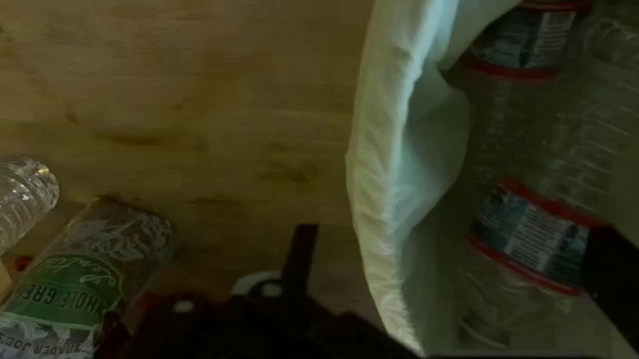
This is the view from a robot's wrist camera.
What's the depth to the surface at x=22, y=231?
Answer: 17.8 inches
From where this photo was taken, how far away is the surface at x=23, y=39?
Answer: 16.1 inches
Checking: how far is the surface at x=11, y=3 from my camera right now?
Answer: 15.5 inches
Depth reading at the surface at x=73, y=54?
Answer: 16.1 inches
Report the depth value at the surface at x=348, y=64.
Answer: 14.7 inches
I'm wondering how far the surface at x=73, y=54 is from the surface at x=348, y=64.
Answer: 8.6 inches
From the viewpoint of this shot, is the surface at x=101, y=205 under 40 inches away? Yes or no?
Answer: yes
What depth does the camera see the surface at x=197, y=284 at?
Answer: 21.3 inches
